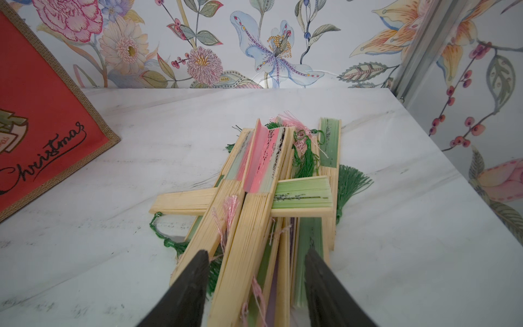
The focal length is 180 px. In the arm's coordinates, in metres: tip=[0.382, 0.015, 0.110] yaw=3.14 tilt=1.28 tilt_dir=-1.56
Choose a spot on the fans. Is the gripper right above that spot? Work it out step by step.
Fans: pixel (260, 198)
Where the gripper would land: (259, 294)
Error right in the image ~ 0.002 m
Error up in the image ~ 0.069 m
Image right, in the arm's axes = (cos(yaw), sin(yaw)) = (cos(3.14), sin(3.14)) = (-1.000, 0.002)
Image up, in the arm's axes = (-sin(yaw), cos(yaw)) = (-0.002, -1.000)
Move = error right * image right + error up * image up = 0.002 * (-1.000, 0.002) + 0.069 * (-0.002, -1.000) = (-0.002, -0.069) m
Goal = tip + move = (0.382, 0.015) + (-0.002, -0.069) = (0.380, -0.054) m
Length of the move = sqrt((-0.002)**2 + (-0.069)**2) = 0.069 m
Lined up (within 0.02 m)? 0.069 >= 0.02, so no
